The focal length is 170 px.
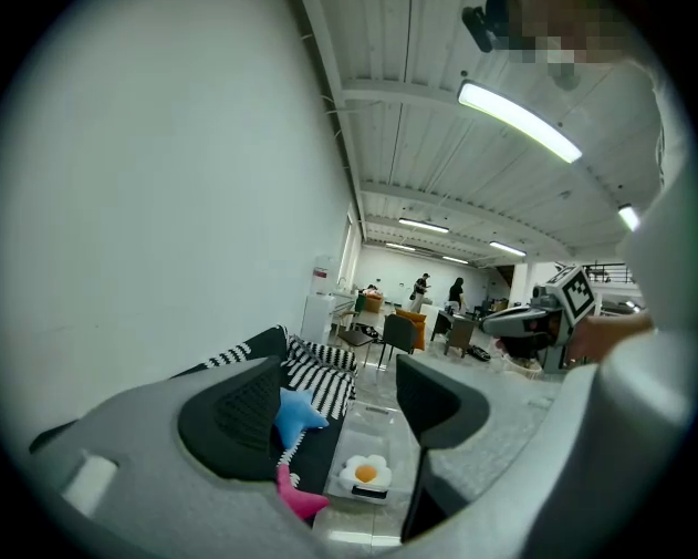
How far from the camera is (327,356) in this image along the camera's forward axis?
1.26m

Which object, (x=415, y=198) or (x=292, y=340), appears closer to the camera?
(x=292, y=340)

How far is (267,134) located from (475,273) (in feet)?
18.57

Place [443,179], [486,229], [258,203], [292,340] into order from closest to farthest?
[258,203] → [292,340] → [443,179] → [486,229]

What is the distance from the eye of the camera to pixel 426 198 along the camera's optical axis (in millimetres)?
2593

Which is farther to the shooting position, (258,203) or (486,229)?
(486,229)

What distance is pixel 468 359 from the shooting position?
2.65m

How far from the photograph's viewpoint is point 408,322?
70.83 inches

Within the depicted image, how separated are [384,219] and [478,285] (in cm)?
349.7

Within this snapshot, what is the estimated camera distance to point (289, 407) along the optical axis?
2.108 feet

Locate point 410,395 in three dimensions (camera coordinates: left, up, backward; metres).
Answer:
(-0.033, -0.062, -0.076)

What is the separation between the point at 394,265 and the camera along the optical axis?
4.59m

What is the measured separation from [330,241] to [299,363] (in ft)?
5.42

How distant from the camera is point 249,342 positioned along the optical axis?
2.984ft

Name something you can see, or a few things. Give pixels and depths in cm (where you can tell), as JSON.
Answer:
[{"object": "egg pillow", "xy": [365, 473]}, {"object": "pink star", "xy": [295, 499]}, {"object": "blue star", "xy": [295, 416], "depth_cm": 61.8}]

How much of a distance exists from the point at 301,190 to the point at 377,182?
1.99 meters

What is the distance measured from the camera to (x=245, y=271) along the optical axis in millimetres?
819

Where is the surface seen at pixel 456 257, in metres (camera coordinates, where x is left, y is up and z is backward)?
(-3.099, 0.628, -4.317)
